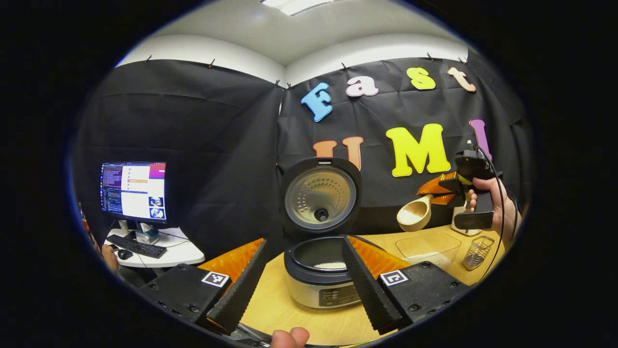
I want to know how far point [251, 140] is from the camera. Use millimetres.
939 mm

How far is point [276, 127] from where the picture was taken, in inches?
42.6 in

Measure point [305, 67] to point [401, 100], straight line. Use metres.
1.371 m

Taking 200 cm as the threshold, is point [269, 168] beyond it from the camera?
No

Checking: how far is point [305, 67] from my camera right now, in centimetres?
142.9 cm

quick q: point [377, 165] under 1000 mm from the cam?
Yes

